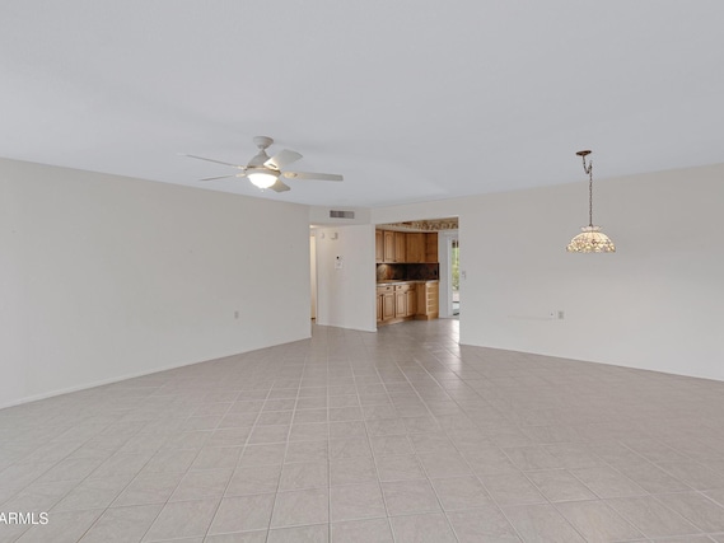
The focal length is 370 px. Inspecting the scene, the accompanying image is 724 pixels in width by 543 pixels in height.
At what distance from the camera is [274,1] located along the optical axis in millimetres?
1484

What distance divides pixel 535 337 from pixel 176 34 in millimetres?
5369

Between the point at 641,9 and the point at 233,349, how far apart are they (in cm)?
554

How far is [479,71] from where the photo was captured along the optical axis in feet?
6.63

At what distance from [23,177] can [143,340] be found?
6.92 ft

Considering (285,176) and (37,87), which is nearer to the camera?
(37,87)

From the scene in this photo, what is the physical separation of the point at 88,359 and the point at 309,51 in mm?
4181

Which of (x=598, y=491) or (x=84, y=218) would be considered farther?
(x=84, y=218)

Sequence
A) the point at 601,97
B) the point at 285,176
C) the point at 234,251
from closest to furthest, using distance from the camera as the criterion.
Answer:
the point at 601,97, the point at 285,176, the point at 234,251

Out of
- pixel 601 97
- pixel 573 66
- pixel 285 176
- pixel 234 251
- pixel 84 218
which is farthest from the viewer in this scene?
pixel 234 251

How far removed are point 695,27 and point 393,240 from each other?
23.3ft

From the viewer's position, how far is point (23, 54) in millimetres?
1853

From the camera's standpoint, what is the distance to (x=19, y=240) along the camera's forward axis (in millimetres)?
3675

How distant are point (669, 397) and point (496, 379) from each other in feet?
5.28

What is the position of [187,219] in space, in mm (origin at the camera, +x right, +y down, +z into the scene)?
(-2369, -708, 4986)

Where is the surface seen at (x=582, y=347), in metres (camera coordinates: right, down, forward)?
(2.99, 1.04, 4.93)

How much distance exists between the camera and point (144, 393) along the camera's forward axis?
12.8 feet

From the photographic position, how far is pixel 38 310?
379 cm

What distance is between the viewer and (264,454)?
8.61 ft

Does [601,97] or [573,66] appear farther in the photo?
[601,97]

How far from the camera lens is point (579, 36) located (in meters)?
1.71

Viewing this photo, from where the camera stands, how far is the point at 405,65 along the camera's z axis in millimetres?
1948

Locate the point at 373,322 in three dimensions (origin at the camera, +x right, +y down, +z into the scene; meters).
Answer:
(0.23, 1.01, 7.26)
